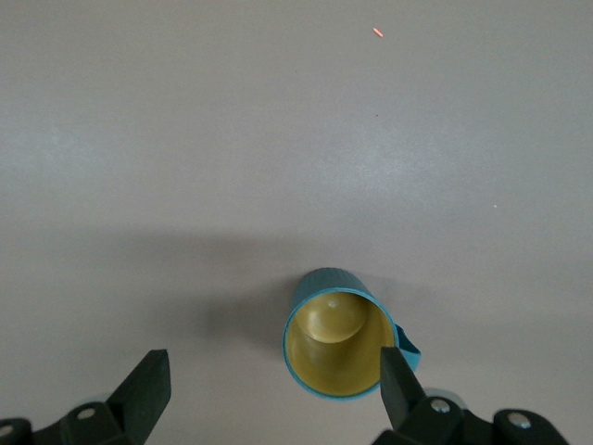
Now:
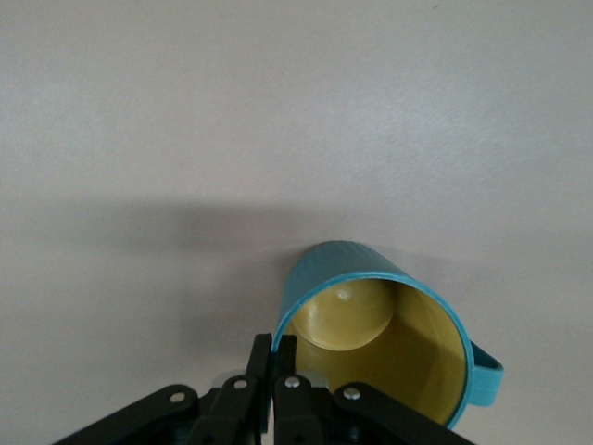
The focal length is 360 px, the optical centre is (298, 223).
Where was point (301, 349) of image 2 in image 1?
[302, 341]
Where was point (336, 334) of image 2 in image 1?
[328, 333]
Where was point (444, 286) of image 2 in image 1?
[402, 300]
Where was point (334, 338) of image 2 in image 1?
[327, 336]
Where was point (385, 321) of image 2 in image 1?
[360, 323]
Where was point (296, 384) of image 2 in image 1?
on the gripper
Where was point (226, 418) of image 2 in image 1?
on the gripper
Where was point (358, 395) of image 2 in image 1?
on the gripper
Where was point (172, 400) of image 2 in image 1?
on the gripper
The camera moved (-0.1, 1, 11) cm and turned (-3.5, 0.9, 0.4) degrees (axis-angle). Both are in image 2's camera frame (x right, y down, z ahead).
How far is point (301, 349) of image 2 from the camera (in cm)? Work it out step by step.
Match in image 1: (302, 341)
Lens distortion: small
Without the rotation = (302, 341) rotated by (3.5, -0.9, -0.4) degrees = (297, 317)
Parallax in y = 317 − 349 = -32 px
Pixels from centre = 317 − 223 = 94 px
Depth = (focal length × move down − pixels from centre × move ahead) ÷ parallax = (360 × 1 − 94 × 11) ÷ (-32) = (360 − 1034) ÷ (-32) = -674 ÷ (-32) = 21.1 cm
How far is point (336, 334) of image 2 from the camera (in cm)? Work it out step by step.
Match in image 1: (328, 333)
Lens distortion: small
Without the rotation = (328, 333) rotated by (3.5, -0.9, -0.4) degrees = (323, 309)
Parallax in y = 309 − 334 = -25 px
Pixels from centre = 309 − 223 = 86 px
Depth = (focal length × move down − pixels from centre × move ahead) ÷ parallax = (360 × 1 − 86 × 11) ÷ (-25) = (360 − 946) ÷ (-25) = -586 ÷ (-25) = 23.4 cm
